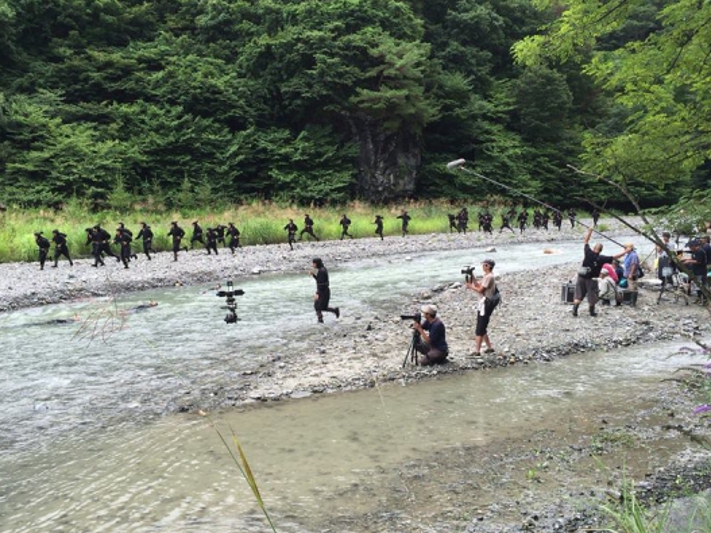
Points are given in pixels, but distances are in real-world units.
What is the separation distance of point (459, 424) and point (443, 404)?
2.45 ft

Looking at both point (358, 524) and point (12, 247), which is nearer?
point (358, 524)

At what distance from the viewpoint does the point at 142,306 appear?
16.1 metres

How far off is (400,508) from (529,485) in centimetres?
133

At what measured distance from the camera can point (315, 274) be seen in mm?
13010

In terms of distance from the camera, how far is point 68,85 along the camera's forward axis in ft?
124

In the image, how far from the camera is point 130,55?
3965 cm

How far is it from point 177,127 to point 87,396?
33.1m

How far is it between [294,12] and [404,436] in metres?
40.4

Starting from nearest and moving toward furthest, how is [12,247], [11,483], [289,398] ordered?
1. [11,483]
2. [289,398]
3. [12,247]

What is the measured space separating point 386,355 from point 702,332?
6338 mm

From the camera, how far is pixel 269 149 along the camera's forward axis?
132 feet

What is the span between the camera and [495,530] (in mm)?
4840

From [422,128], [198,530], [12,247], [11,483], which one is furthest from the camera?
[422,128]

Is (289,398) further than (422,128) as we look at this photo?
No

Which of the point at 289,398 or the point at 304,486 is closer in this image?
the point at 304,486

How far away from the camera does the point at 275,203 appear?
38.0 m

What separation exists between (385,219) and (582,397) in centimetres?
2981

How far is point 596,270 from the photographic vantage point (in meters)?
12.5

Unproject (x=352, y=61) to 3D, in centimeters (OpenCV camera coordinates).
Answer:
(-19, -1451, 4038)

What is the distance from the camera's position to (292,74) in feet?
135

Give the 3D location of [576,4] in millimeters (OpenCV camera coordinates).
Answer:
(2858, -3381, 7367)

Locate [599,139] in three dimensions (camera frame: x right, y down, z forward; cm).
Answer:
(356, -185, 832)
